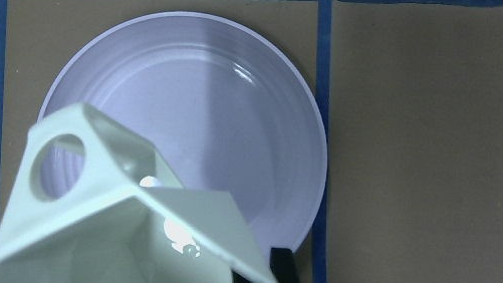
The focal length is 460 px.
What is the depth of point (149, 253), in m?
0.232
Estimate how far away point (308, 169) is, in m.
0.321
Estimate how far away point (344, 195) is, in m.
0.337
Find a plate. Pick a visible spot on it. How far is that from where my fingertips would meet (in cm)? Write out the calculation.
Where the fingertips would meet: pixel (266, 272), depth ≈ 16.0 cm
Plate: pixel (193, 81), depth ≈ 33.5 cm
Ahead = object depth − fingertip depth = 33.5 − 16.0 = 17.5 cm
Right of the fingertips ≈ -4.0 cm
Down from the fingertips ≈ -7.4 cm
Total distance = √(ahead² + right² + down²) = √(17.5² + (-4.0)² + (-7.4)²) = 19.4 cm
